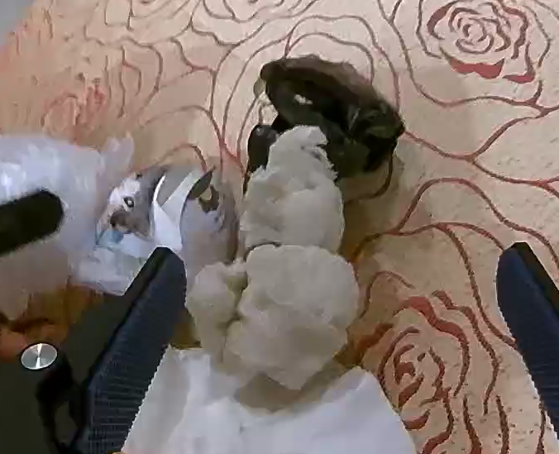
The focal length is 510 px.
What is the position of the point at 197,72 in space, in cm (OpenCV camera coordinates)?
(-5.0, -9.0, 29.2)

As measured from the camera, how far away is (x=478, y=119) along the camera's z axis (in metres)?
0.212

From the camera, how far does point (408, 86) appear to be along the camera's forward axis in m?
0.235

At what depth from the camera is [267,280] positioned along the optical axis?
16.0 cm

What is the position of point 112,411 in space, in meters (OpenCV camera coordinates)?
(-0.029, 0.033, 0.082)

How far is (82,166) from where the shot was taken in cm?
20.4

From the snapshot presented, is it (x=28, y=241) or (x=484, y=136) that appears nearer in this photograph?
(x=28, y=241)

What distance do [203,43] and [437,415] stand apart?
0.826 ft

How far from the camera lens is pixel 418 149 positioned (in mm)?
216

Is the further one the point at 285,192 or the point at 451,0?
the point at 451,0

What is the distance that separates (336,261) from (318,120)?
0.056 m

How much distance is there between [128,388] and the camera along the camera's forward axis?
0.090 metres

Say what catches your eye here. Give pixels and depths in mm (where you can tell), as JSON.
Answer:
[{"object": "black bag", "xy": [338, 112], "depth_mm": 189}, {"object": "tissue wads", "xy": [289, 294], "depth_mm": 157}, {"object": "clear bag", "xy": [16, 179]}]

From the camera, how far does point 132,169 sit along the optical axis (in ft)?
0.882

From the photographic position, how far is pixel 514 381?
0.157 m

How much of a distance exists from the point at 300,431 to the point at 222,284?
5.3 centimetres

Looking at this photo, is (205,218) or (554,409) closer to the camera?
(554,409)

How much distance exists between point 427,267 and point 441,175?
42 mm
